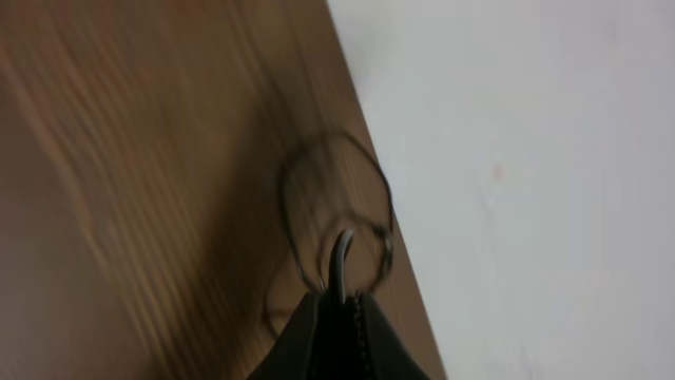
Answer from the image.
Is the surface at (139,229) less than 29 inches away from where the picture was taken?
Yes

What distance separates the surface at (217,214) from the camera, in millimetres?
About 346 millimetres

